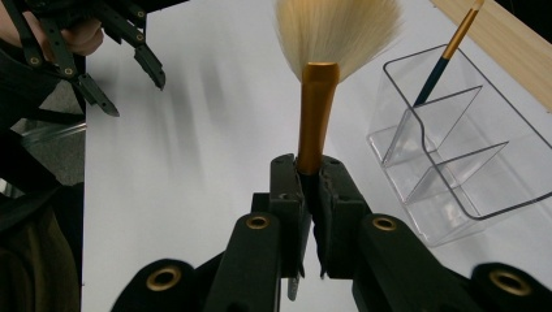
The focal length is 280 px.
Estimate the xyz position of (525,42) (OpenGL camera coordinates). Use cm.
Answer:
(32.7, 14.9, -36.9)

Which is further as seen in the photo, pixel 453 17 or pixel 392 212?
pixel 453 17

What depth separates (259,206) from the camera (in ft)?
0.292

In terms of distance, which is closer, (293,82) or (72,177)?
(293,82)

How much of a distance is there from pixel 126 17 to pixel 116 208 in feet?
0.640

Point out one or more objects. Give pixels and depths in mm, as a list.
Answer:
- gold ferrule (317,113): 84 mm

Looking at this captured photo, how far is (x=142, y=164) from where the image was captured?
1.081 feet

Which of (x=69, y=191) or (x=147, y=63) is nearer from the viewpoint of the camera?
(x=147, y=63)

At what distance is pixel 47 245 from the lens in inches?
14.87

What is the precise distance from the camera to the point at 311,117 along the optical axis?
8.6 centimetres

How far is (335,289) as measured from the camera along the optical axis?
0.241 meters

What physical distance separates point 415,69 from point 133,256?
31.3 cm

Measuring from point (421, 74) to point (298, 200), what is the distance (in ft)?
0.715

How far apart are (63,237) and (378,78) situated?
0.471 meters

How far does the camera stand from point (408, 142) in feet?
0.715

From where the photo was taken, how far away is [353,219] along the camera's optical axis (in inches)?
2.95

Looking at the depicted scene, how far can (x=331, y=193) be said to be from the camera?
0.081 metres

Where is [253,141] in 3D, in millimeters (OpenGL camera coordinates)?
(-26, 17, -325)
